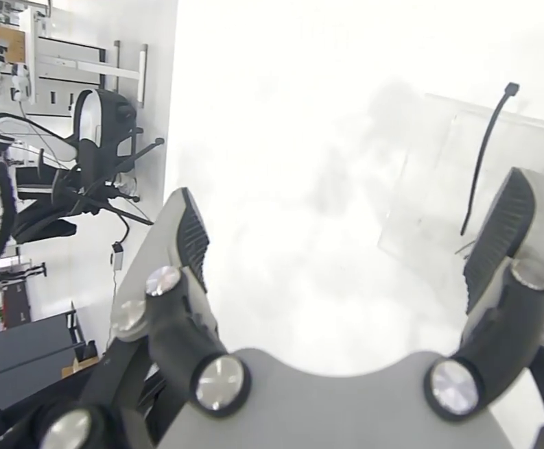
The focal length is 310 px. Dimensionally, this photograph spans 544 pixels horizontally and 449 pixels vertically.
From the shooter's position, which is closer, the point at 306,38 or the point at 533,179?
the point at 533,179

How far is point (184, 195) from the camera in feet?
0.385

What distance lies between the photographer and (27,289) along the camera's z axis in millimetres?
5198

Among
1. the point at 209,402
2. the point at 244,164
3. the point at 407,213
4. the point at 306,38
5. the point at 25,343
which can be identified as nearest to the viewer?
the point at 209,402

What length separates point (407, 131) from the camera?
185mm

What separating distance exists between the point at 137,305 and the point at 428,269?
17.0 centimetres

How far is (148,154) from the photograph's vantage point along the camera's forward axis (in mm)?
2650

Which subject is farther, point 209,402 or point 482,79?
point 482,79

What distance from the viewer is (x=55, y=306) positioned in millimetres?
5115

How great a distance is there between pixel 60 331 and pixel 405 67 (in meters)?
5.345

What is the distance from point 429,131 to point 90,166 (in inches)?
105.15

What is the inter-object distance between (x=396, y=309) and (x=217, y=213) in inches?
10.08

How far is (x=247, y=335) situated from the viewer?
0.386 metres

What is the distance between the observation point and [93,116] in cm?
256.7

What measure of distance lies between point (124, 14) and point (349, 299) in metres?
3.292

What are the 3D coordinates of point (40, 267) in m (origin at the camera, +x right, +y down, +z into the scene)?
(-2.981, 0.451, 5.093)

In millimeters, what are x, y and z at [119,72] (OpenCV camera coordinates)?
(-1127, -1185, 2454)

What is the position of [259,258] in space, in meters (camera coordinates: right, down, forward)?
(-0.008, 0.032, 0.348)

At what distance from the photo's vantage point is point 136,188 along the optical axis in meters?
2.917

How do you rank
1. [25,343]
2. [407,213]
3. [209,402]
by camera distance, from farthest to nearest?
[25,343], [407,213], [209,402]

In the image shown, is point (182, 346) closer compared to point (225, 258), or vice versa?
point (182, 346)

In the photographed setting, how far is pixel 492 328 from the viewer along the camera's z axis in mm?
63

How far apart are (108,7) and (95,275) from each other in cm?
287.1
